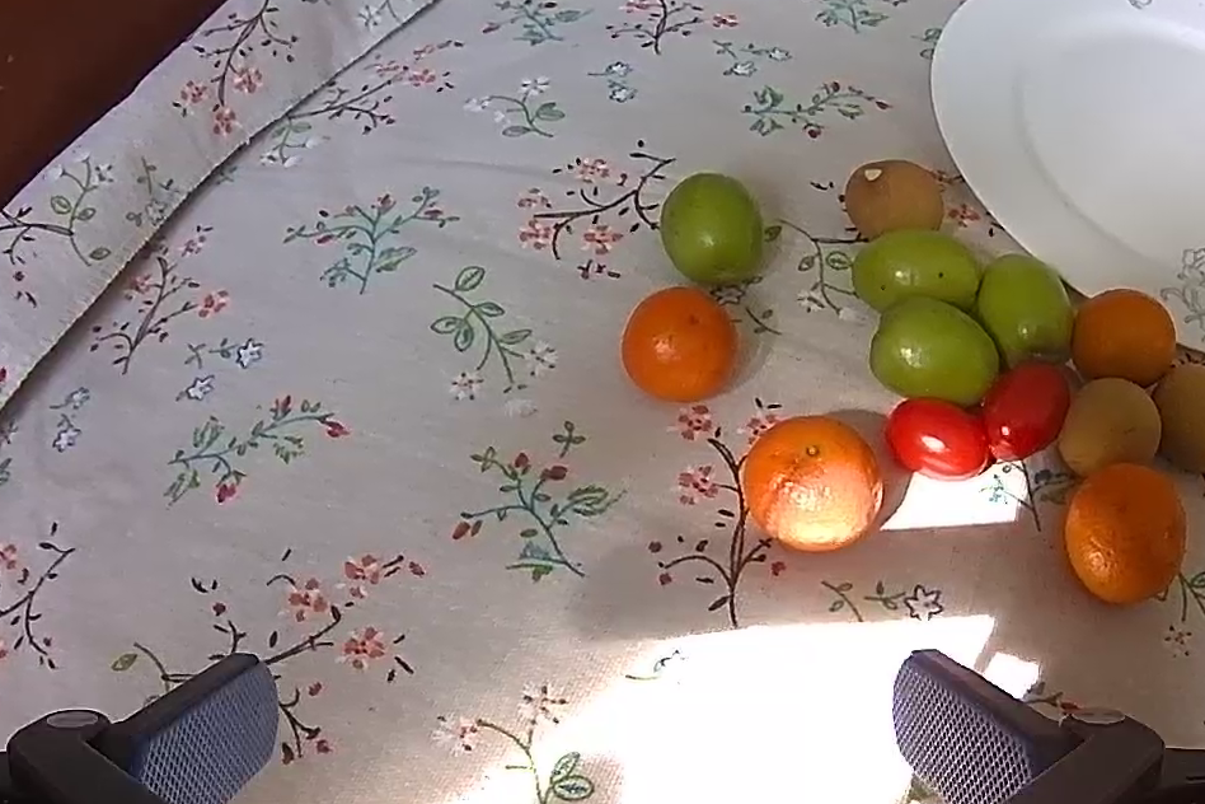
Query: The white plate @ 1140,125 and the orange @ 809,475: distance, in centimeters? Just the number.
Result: 21.8
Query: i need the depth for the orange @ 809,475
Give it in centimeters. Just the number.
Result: 21.5
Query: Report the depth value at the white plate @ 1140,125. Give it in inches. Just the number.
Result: 11.8
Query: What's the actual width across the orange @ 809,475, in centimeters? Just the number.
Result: 3.3
